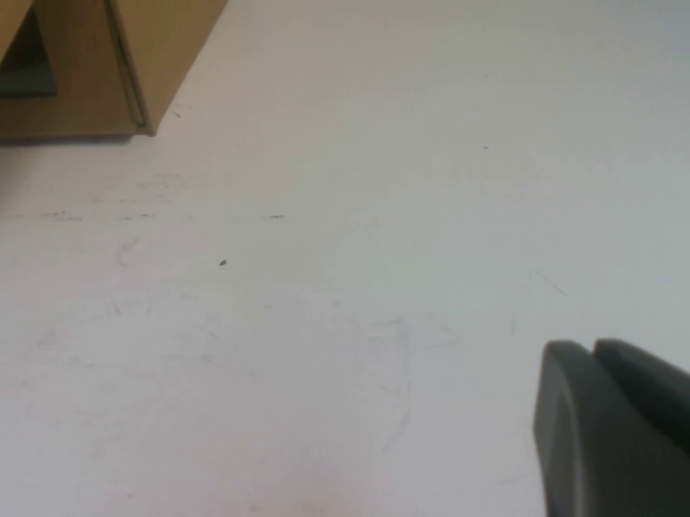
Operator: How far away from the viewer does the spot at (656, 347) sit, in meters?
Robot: 0.28 meters
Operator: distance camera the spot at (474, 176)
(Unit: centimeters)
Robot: 39 centimeters
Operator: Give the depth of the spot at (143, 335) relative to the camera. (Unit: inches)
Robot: 12 inches
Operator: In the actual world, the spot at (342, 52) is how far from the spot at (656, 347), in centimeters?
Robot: 35 centimeters
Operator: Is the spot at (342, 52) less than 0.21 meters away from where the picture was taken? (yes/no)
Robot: no
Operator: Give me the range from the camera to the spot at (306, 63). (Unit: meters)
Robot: 0.52 meters
